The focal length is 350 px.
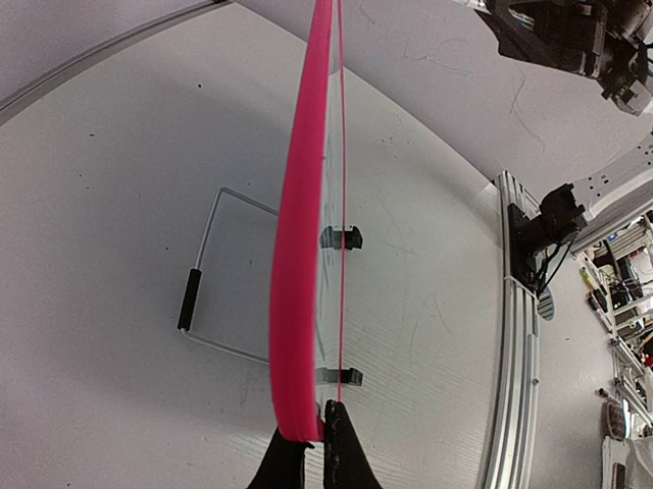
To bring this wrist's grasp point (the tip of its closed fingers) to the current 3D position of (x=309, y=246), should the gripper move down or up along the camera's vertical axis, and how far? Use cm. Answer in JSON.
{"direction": "up", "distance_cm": 5.1}

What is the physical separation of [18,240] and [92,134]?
0.472 ft

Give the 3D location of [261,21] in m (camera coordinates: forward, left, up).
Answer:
(0.586, 0.111, 0.426)

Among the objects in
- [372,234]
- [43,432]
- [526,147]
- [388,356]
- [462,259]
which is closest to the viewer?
[43,432]

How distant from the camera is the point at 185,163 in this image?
354 mm

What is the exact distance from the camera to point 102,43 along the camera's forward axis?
0.397 meters

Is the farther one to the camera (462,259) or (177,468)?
(462,259)

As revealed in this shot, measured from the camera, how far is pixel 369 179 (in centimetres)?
48.8

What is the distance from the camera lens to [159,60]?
0.413 meters

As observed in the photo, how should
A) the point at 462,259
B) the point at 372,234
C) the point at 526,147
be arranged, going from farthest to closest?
the point at 526,147 → the point at 462,259 → the point at 372,234

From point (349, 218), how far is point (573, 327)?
0.572m

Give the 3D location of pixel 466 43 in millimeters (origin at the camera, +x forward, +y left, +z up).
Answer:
(541, -279, 368)

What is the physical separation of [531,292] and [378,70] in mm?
519

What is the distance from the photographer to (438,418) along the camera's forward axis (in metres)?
0.347

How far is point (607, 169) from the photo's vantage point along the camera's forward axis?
44.2 centimetres

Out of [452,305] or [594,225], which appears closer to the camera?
[452,305]

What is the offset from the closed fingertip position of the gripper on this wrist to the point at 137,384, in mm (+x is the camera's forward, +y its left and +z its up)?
(140, 144, -64)

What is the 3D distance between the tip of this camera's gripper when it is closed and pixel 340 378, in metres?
0.234

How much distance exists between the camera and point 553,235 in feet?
1.737

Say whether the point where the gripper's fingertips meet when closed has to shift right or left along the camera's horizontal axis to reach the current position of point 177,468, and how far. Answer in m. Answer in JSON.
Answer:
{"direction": "left", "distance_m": 0.111}

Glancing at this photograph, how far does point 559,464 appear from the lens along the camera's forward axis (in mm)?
391

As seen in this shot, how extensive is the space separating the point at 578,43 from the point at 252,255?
35.2cm

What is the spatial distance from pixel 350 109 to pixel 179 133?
306 mm

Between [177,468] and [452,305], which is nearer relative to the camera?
[177,468]

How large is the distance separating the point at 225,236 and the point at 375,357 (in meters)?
0.200

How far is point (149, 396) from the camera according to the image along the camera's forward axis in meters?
0.234

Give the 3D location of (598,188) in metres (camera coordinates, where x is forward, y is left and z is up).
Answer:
(0.451, -0.474, 0.084)
